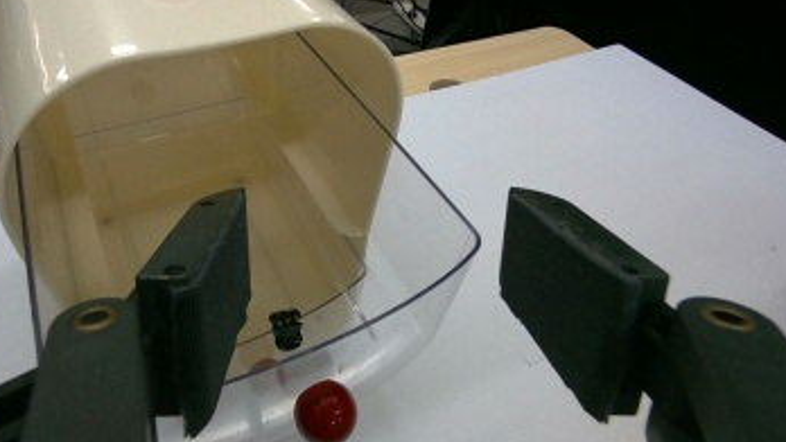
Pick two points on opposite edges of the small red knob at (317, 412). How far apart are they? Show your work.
Real size ≈ 1.6 cm
Edges: (294, 412), (355, 412)
Size in pixels = 355 - 294 = 61 px
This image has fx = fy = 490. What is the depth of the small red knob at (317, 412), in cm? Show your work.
Distance from the camera = focal length * real size / size in pixels = 490 * 1.6 / 61 = 12.9 cm
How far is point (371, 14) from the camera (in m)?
2.074
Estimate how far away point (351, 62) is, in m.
0.188
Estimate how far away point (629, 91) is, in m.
0.541
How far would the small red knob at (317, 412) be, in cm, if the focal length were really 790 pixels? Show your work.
Distance from the camera = focal length * real size / size in pixels = 790 * 1.6 / 61 = 20.7 cm
